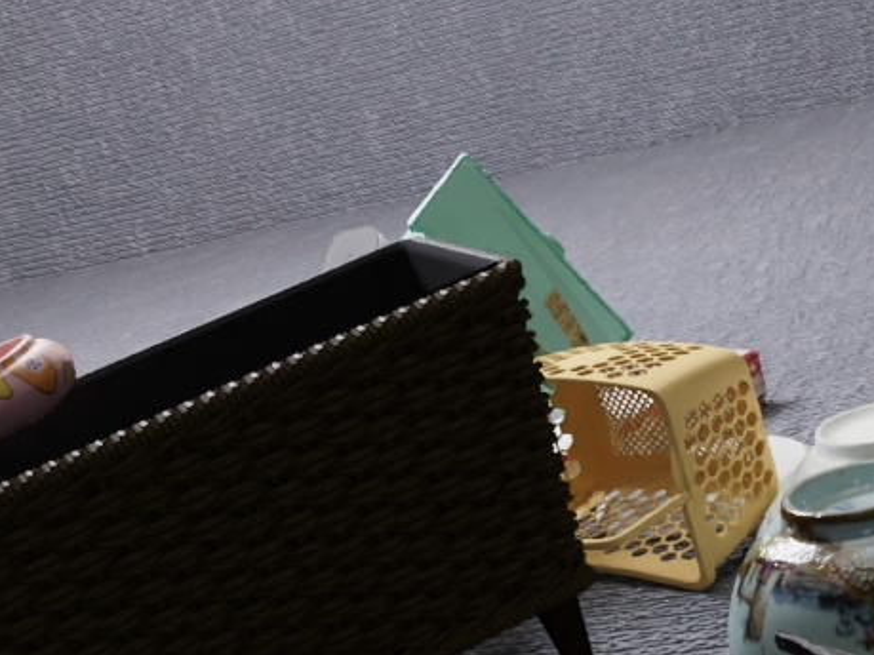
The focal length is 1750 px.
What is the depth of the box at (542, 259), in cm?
115.5
